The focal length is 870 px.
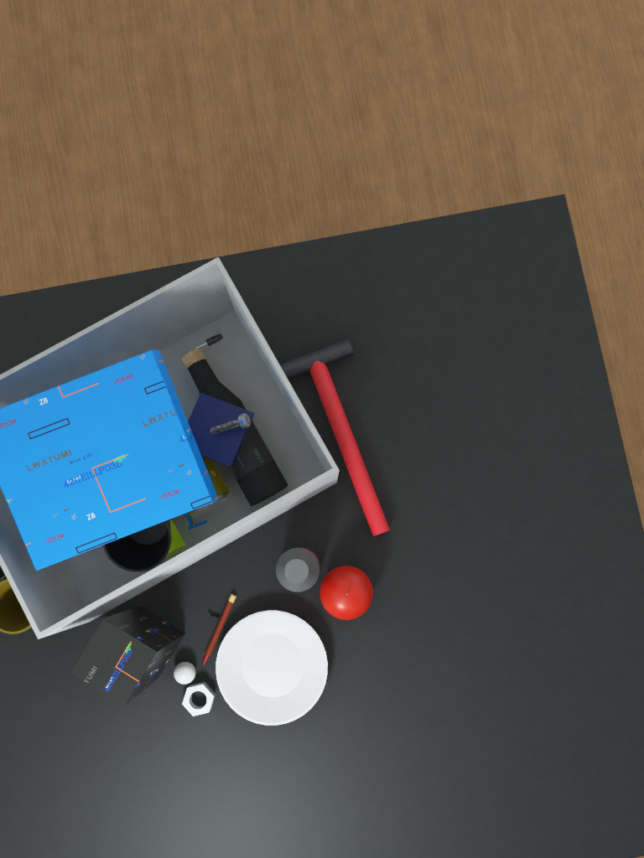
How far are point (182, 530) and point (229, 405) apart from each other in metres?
0.198

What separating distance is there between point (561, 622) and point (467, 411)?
0.325 meters

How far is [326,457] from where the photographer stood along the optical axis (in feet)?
3.393

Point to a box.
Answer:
(99, 459)

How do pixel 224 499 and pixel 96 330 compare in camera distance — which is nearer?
pixel 96 330

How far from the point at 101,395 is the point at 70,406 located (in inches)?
1.49

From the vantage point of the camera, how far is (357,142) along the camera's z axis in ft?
7.362

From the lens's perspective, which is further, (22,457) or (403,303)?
(403,303)

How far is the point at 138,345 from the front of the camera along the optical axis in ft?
3.930

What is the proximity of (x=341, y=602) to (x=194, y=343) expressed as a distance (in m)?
0.428

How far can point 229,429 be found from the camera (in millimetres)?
1169

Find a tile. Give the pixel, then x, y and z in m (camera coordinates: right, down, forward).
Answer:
(215,416), at (-0.144, -0.017, 1.186)

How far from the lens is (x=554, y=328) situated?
1276mm

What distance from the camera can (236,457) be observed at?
1.193 meters

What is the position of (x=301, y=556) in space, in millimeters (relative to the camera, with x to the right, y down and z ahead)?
(-26, 163, 1111)

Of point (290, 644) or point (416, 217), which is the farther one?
point (416, 217)

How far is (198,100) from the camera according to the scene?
2.260 metres

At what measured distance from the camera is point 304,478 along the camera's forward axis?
4.088ft

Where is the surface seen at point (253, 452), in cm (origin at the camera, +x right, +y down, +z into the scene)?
(-9.4, 3.3, 119.2)
